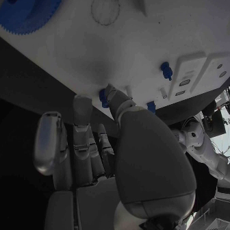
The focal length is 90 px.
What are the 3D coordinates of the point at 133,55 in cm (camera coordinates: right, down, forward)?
(2.1, -5.7, 10.0)

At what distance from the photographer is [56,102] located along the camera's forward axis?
0.15 metres

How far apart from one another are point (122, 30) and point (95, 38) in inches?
1.04

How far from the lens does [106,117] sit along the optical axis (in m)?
0.27

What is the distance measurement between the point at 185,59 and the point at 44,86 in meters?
0.21

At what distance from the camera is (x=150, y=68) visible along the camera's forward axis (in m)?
0.12

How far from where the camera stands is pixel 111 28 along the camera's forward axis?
2.81 inches

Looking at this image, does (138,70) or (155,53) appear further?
(138,70)

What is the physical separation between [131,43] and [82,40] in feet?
0.16

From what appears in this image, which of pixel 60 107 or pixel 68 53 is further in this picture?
pixel 60 107

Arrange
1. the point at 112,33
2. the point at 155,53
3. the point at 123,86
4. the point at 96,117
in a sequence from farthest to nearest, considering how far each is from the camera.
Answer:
the point at 96,117 → the point at 123,86 → the point at 155,53 → the point at 112,33

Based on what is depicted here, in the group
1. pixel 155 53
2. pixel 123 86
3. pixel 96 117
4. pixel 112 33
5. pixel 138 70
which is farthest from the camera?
pixel 96 117

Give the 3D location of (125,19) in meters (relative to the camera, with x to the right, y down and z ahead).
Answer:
(0.008, -0.068, 0.065)

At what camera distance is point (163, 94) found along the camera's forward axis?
6.59 inches

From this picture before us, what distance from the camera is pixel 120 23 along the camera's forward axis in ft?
0.22

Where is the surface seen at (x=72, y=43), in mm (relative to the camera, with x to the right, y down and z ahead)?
(-42, -55, 74)

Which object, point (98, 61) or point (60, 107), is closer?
point (98, 61)

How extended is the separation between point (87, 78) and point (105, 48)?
44mm

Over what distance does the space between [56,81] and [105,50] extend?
0.253ft

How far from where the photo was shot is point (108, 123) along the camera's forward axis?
31.5 cm

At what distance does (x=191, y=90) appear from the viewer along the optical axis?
176 millimetres

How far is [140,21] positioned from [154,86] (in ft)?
0.37

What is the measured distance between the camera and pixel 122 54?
0.10 meters
